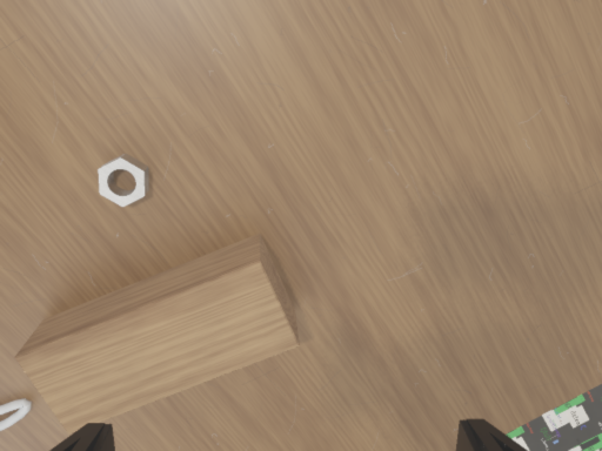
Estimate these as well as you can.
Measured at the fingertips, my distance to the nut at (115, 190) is 24.9 centimeters.
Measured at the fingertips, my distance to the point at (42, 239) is 28.2 centimeters.
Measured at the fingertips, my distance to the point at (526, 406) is 36.3 centimeters.
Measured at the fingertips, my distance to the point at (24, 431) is 35.5 centimeters.
